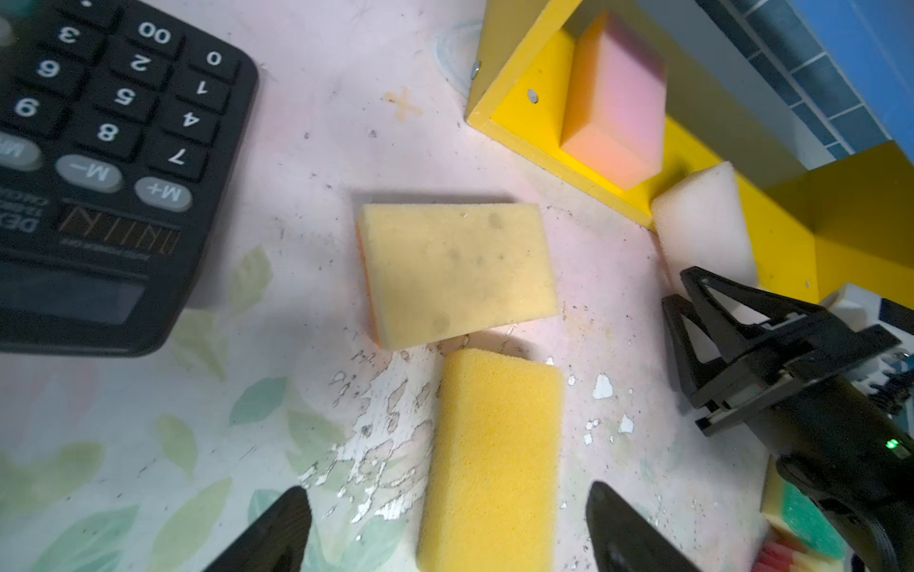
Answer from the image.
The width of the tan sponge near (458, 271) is 6.9 cm.
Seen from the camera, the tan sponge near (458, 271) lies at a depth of 17.7 cm.
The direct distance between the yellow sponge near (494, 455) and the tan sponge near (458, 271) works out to 9.3 cm.
